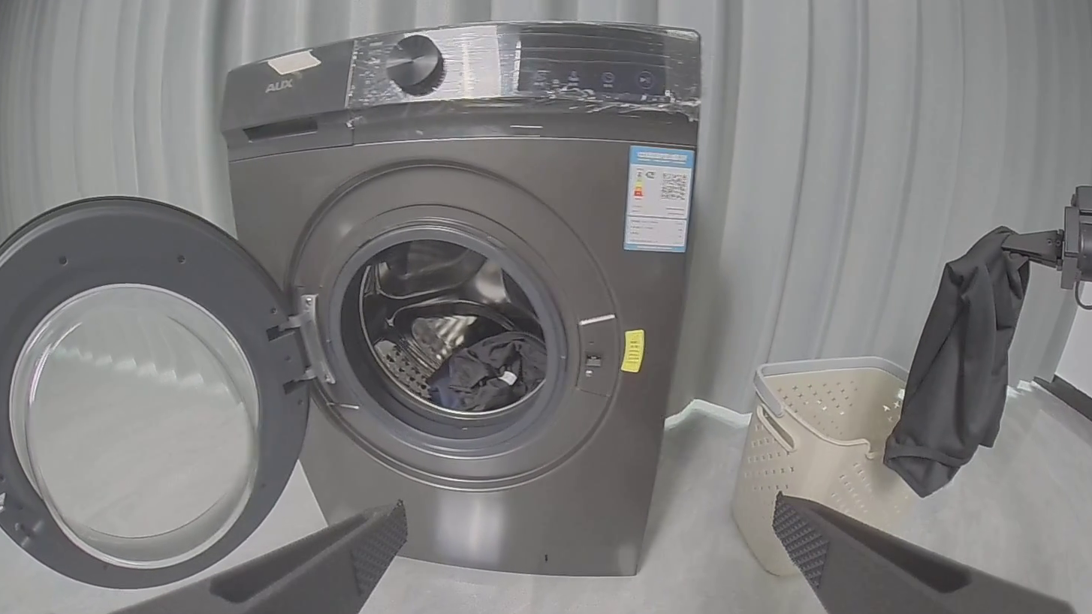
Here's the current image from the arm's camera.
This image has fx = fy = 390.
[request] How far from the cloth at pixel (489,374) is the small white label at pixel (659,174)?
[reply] 421 mm
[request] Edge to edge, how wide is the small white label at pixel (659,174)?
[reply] 67 mm
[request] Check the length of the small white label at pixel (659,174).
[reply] 110 mm
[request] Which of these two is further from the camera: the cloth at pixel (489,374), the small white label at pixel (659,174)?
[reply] the cloth
